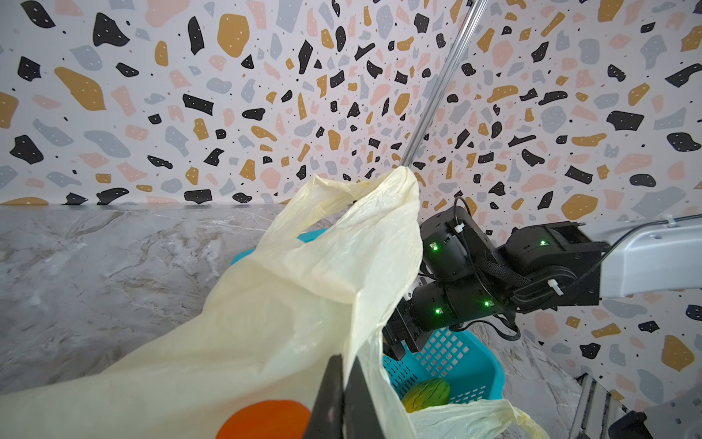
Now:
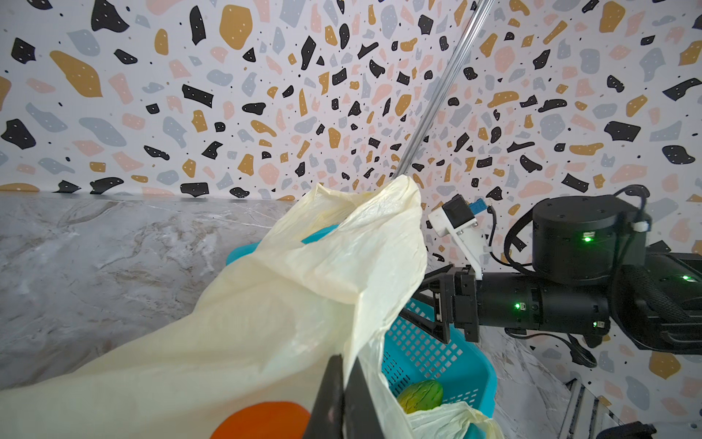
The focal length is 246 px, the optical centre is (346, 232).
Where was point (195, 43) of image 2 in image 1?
[194, 53]
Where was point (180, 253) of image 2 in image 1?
[185, 260]
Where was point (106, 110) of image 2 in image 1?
[110, 123]
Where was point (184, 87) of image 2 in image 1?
[185, 96]
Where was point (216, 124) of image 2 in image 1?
[217, 131]
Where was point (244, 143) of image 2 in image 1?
[245, 148]
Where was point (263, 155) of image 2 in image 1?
[264, 160]
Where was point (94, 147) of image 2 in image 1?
[99, 159]
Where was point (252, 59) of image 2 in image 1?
[250, 66]
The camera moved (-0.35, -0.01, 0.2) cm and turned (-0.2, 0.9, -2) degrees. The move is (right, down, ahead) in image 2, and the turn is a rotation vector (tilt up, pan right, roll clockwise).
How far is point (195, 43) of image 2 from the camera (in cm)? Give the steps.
In image 1: (194, 53)
Lens distortion: small, but non-square pixels can throw off triangulation
Depth by eye ~ 43.0 cm
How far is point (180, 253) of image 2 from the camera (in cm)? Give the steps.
In image 1: (185, 260)
Lens distortion: small
Corrected for the turn = (185, 260) rotated by (0.2, -0.9, 2) degrees = (179, 254)
Disparity in x = 179 - 180 = -1 px, too small to triangulate
Depth by eye ~ 42.8 cm
